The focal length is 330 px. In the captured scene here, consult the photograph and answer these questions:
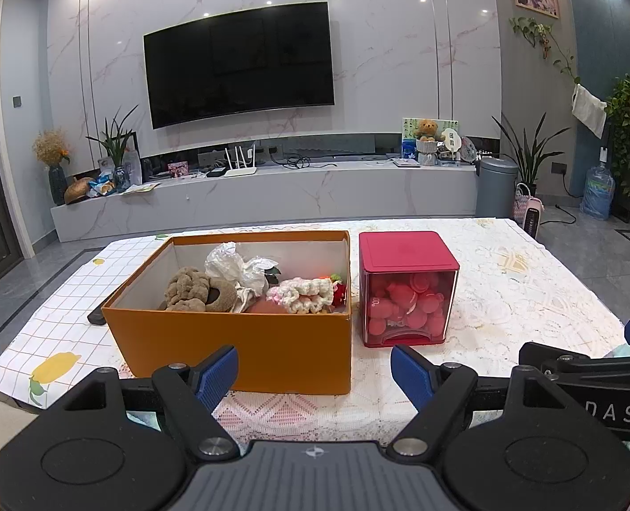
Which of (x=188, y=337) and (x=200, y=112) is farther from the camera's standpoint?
(x=200, y=112)

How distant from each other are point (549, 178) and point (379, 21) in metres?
1.66

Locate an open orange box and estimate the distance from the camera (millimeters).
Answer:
(242, 338), 315 millimeters

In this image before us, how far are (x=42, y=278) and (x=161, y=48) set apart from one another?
161.4cm

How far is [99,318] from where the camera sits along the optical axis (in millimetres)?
475

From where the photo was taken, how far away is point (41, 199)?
195.3cm

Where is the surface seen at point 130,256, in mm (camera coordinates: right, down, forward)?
(-451, -1, 725)

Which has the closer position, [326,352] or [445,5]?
[326,352]

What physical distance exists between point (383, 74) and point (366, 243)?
1784 millimetres

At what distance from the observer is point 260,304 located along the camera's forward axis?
43.8cm

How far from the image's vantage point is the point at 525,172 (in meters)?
1.84

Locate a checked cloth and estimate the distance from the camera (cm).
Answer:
(69, 312), 51.1 cm

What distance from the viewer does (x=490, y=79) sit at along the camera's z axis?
1.75 m

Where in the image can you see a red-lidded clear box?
(408, 285)

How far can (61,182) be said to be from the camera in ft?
6.33

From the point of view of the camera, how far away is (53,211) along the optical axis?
6.404 ft

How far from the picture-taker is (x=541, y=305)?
45.0 cm

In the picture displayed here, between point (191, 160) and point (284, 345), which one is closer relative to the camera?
point (284, 345)

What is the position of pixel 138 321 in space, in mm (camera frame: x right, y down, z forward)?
(-194, 70, 323)

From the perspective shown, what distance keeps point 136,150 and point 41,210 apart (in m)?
1.00
